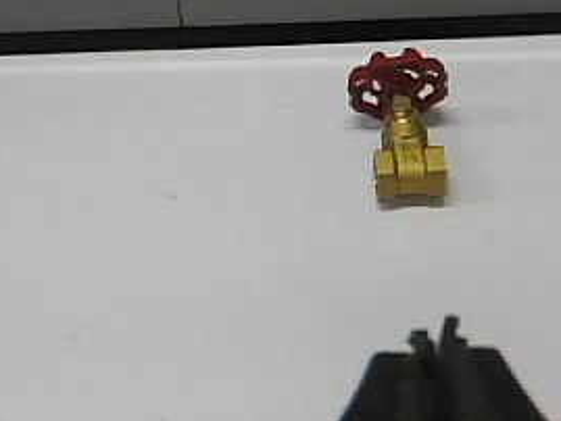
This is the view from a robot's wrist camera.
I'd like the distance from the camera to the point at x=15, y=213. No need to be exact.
51 cm

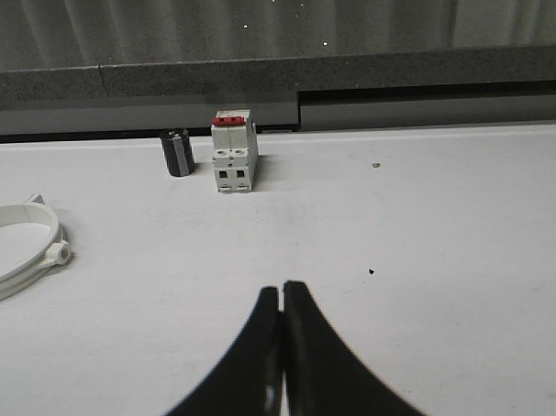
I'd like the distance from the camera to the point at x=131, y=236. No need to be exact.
41 cm

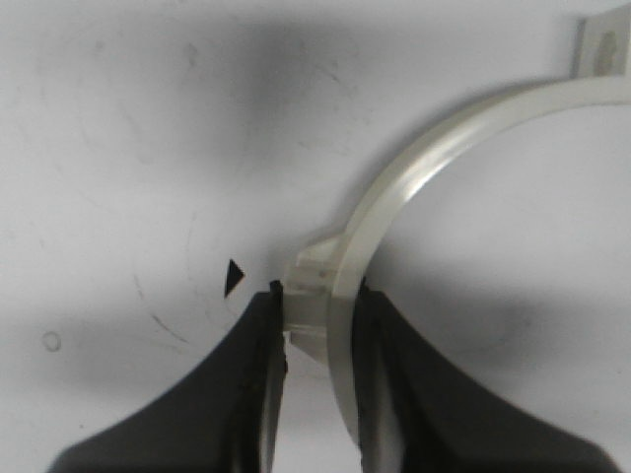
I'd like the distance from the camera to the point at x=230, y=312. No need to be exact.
14 cm

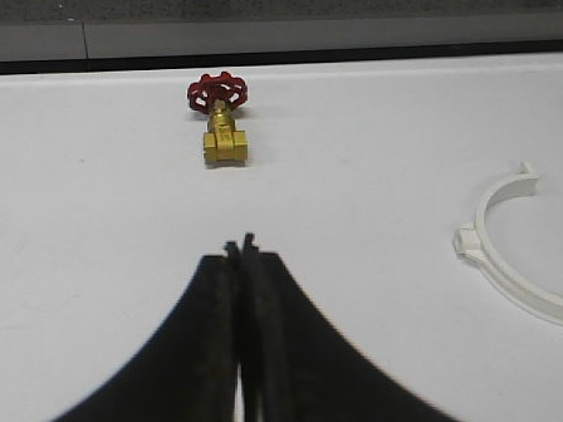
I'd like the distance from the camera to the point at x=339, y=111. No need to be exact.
55 cm

